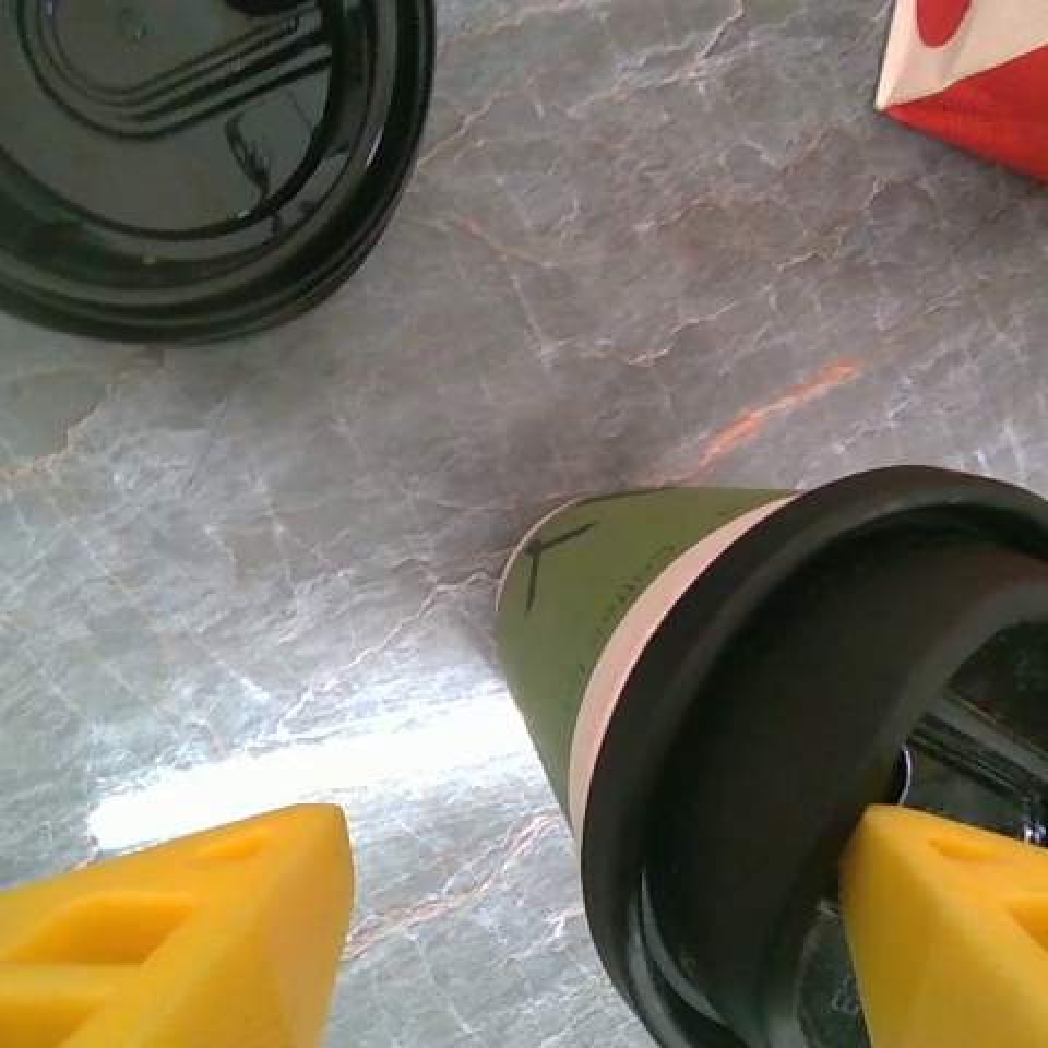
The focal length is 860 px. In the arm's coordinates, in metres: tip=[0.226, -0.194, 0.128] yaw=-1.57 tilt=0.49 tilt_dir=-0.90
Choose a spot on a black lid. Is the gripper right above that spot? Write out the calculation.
Black lid: at (125, 169)
Going straight down, the gripper lands at: (571, 816)
Offset right in the picture ≈ -0.048 m
Offset up in the picture ≈ 0.086 m
Picture right, in the arm's axes = (cos(yaw), sin(yaw)) = (cos(-1.57), sin(-1.57)) = (0.001, -1.000)
Picture up, in the arm's axes = (-sin(yaw), cos(yaw)) = (1.000, 0.001)
Move = offset right · picture right + offset up · picture up = -0.048 · (0.001, -1.000) + 0.086 · (1.000, 0.001) = (0.086, 0.048) m
New position = tip + move = (0.226, -0.194) + (0.086, 0.048) = (0.312, -0.146) m
Distance to move = √(0.086² + 0.048²) = 0.098 m
Lined up (within 0.02 m)? 0.098 ≥ 0.02, so no
